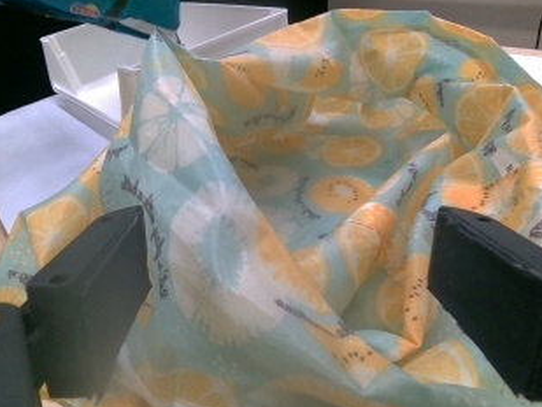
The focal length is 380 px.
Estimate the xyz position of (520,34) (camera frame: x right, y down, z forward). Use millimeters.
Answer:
(840, -572, 1317)

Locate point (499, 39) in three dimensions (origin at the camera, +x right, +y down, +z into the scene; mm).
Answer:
(797, -575, 1363)

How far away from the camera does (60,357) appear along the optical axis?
64mm

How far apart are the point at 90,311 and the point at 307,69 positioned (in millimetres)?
213

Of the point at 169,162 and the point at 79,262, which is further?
the point at 169,162

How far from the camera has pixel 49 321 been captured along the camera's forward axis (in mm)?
62

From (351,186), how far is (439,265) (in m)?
0.166

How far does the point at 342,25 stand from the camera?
0.246 meters

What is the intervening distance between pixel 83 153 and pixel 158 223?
0.350m

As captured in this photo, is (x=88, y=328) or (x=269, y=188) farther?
(x=269, y=188)

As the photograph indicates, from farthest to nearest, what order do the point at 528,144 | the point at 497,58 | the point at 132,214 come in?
the point at 497,58
the point at 528,144
the point at 132,214

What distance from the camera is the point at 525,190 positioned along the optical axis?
0.465 ft

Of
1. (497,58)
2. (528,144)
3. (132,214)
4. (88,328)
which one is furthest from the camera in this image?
(497,58)

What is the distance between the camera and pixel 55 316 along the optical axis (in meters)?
0.062

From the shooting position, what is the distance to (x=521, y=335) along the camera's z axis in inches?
2.78

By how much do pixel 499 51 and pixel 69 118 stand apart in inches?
18.16

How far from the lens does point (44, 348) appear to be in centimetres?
6.3

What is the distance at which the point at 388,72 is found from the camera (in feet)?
0.816

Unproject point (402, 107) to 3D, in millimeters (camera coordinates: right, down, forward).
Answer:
(88, -64, 260)

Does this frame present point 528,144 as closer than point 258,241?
No

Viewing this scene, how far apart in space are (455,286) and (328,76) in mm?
191

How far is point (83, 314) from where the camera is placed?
6.3cm
